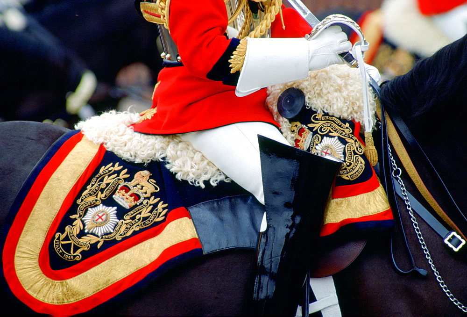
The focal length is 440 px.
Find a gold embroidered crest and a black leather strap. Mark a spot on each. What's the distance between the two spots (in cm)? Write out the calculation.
Gold embroidered crest: pixel (107, 216), depth ≈ 123.9 cm
Black leather strap: pixel (389, 184), depth ≈ 125.5 cm
Offset across the image ≈ 81.2 cm
Depth offset = 125.5 - 123.9 = 1.6 cm
Distance = √(offset across the image² + depth offset²) = √(81.2² + 1.6²) = 81.2 cm
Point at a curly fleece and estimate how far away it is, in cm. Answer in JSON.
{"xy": [192, 158], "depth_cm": 133.3}
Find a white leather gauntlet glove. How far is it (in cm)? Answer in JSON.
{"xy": [288, 58], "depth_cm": 117.8}
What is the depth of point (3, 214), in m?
1.210
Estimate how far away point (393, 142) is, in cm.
129.1
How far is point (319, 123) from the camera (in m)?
1.268
